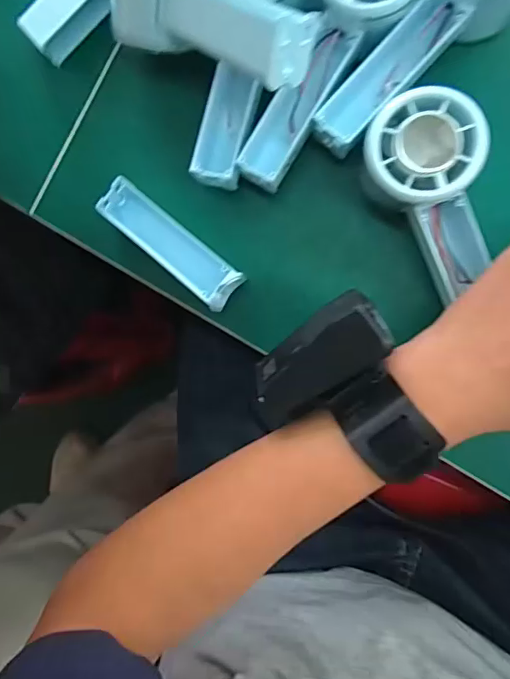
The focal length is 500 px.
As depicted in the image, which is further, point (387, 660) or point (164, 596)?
point (387, 660)

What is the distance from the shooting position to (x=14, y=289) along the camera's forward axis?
1.624ft

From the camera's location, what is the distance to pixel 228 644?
37.2 centimetres

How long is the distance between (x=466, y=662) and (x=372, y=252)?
27.4 cm

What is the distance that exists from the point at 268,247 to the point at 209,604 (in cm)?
21.0

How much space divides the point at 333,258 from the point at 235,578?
0.196m

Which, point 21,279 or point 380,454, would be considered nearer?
point 380,454

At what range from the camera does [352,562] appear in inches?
16.63

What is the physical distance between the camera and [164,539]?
25.8 centimetres

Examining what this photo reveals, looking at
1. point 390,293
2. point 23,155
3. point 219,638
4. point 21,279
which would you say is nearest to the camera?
point 390,293

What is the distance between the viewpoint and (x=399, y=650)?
1.141 ft

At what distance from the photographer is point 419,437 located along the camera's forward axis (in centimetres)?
24.1

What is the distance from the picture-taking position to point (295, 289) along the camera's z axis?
0.336 meters

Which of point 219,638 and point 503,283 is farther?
point 219,638

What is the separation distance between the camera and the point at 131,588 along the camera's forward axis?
0.848 ft

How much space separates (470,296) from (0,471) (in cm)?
105.0

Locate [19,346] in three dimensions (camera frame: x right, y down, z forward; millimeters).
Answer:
(-248, 6, 511)

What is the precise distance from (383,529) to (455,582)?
0.195 ft

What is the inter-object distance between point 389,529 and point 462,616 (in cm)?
7.4

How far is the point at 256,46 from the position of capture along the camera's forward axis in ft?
0.751

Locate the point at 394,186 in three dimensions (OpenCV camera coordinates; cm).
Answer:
(7.1, -8.0, 26.4)

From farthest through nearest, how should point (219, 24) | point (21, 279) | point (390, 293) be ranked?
point (21, 279), point (390, 293), point (219, 24)

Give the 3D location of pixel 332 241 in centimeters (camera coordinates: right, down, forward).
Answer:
(4.9, -6.5, 32.9)
